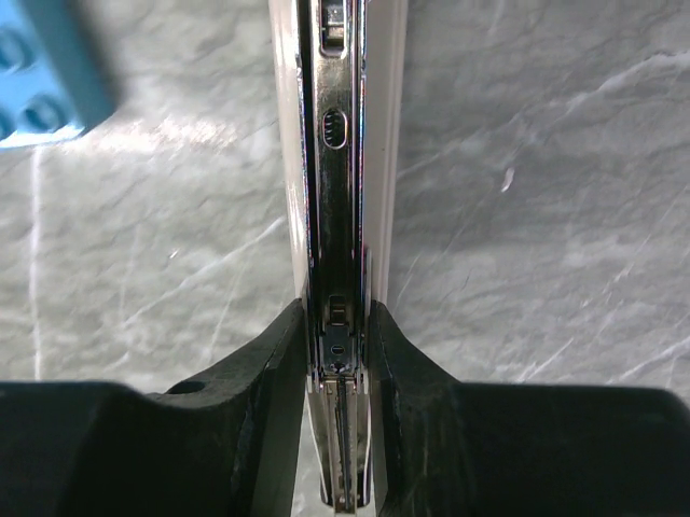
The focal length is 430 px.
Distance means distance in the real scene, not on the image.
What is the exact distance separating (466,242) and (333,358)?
72 millimetres

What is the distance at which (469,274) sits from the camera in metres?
0.18

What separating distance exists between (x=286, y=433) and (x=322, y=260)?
45 mm

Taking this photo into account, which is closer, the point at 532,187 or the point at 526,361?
the point at 532,187

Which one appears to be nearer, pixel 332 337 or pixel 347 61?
pixel 347 61

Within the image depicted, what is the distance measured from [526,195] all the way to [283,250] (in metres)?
0.10

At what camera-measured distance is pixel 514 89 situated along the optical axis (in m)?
0.14

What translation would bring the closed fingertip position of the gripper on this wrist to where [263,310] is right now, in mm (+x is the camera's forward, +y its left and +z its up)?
(35, 33, -5)

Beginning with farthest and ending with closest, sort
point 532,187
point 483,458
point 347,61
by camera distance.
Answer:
point 532,187 → point 347,61 → point 483,458

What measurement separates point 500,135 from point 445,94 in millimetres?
25

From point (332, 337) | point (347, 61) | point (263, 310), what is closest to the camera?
point (347, 61)

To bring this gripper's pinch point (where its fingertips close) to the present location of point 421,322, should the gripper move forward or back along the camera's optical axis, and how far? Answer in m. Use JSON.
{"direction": "forward", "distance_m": 0.045}

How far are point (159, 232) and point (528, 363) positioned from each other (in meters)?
0.18

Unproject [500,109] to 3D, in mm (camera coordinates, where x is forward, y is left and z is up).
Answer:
(138, -48, 48)

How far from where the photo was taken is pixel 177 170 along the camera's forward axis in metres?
0.14

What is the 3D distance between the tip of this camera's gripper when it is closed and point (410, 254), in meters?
0.04

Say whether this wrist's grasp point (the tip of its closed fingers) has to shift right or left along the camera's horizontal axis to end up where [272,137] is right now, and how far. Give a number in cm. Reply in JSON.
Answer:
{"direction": "left", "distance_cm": 2.1}

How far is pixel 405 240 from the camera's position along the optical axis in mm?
167

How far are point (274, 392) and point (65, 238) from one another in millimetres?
122

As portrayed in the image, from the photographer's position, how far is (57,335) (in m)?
0.19

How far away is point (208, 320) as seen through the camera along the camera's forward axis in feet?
0.61

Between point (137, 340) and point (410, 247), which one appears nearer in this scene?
point (410, 247)

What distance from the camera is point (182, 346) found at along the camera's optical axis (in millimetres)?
194

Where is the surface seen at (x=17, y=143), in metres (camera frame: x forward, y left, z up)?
(0.118, 0.094, 0.032)

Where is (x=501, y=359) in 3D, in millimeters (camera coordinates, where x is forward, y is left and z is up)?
(212, -75, -52)

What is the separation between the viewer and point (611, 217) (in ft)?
0.54

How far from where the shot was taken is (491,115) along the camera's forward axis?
0.14 meters
